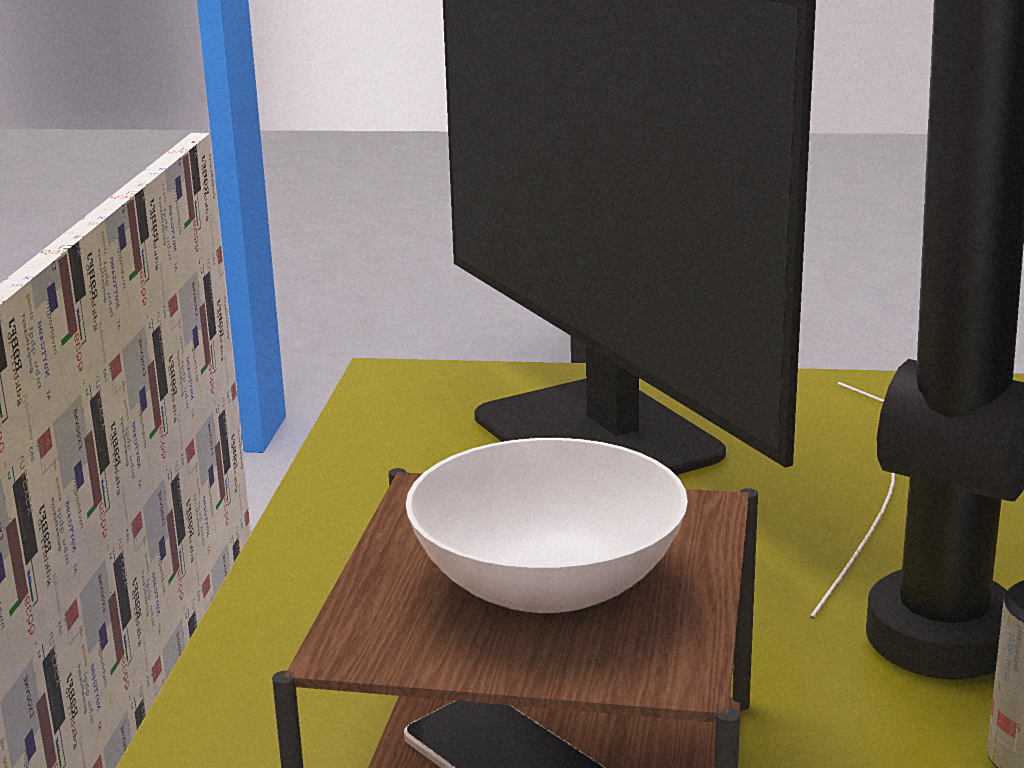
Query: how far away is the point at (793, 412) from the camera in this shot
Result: about 1.21 m
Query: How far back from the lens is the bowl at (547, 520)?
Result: about 0.97 m
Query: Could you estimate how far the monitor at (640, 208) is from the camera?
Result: about 1.33 m
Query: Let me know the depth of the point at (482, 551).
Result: about 0.94 m
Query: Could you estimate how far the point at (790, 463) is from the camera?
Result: about 1.22 m
